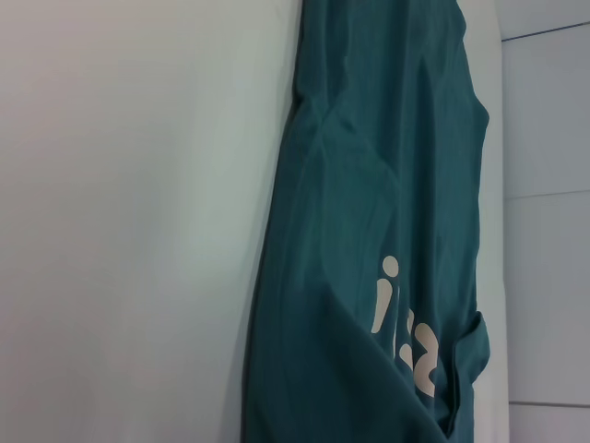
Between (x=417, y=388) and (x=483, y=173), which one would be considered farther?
(x=483, y=173)

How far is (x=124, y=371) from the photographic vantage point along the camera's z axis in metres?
0.152

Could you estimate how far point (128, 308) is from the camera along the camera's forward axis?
0.508ft

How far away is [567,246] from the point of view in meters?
0.993

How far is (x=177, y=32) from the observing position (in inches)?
7.25

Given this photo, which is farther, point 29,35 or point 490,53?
point 490,53

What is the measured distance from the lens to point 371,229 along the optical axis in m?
0.319

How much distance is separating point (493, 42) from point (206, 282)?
3.446 feet

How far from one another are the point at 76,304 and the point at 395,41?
33.6 cm

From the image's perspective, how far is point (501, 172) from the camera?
1.065 metres

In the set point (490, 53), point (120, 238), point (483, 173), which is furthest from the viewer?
point (490, 53)

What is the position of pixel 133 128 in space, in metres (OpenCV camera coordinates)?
(-0.045, -0.028, 0.162)

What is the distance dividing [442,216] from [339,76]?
28.3 centimetres

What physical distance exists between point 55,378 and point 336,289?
0.157m

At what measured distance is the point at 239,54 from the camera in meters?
0.219

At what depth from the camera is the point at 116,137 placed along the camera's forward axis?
0.155 m

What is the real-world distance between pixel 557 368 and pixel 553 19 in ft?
2.335

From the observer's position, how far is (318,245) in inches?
9.20

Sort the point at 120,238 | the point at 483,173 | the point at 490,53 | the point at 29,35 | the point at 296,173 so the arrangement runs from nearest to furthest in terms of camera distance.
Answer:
the point at 29,35
the point at 120,238
the point at 296,173
the point at 483,173
the point at 490,53

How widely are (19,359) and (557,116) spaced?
117.3 centimetres

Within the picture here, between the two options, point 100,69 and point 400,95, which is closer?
point 100,69

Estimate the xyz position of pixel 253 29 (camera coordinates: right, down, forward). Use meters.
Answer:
(-0.014, -0.080, 0.232)

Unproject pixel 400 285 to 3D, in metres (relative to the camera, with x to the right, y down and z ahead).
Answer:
(0.074, 0.040, 0.375)
